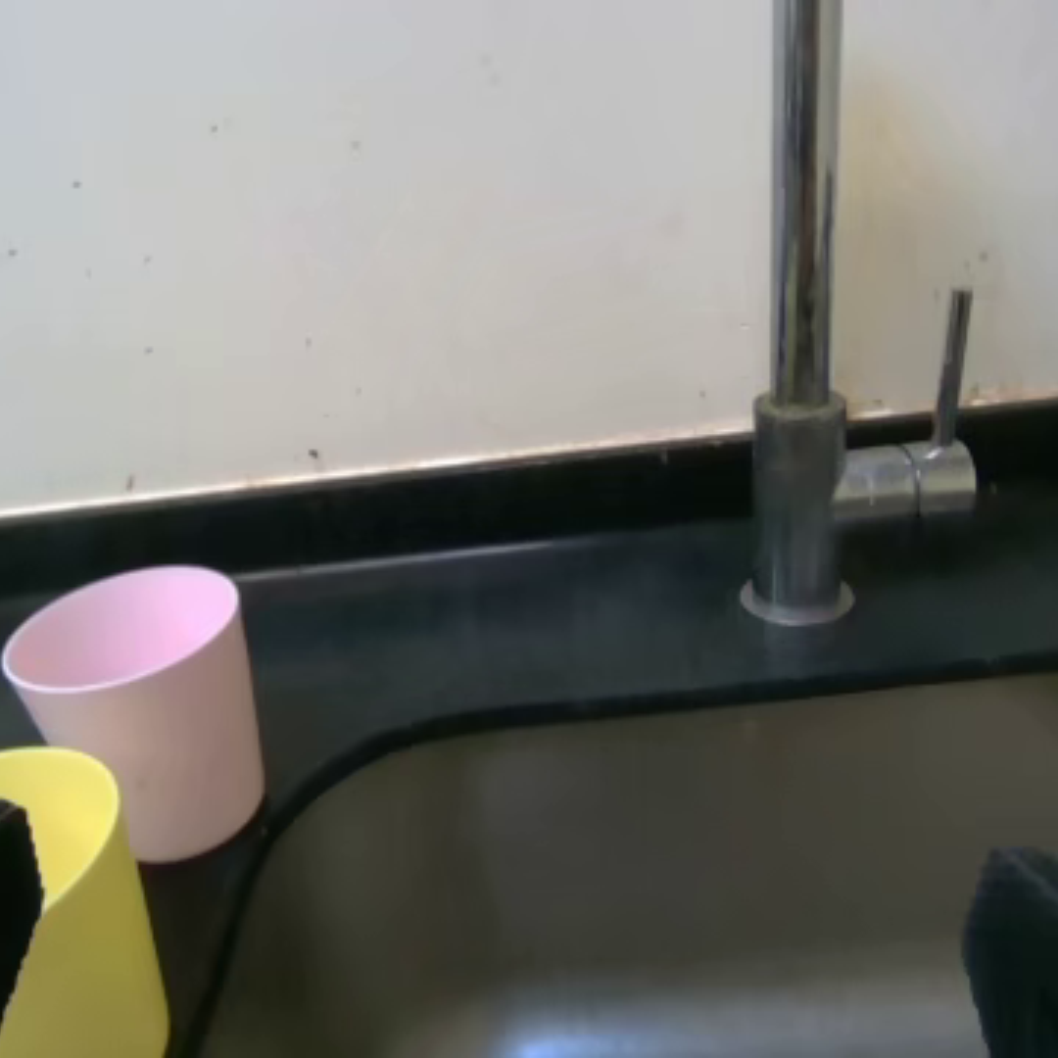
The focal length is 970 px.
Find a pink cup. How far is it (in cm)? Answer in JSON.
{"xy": [142, 686], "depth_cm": 28.8}
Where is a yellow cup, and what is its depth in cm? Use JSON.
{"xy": [89, 994], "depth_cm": 22.3}
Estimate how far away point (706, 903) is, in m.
0.318
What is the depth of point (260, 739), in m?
0.373
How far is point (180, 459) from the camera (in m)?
0.491
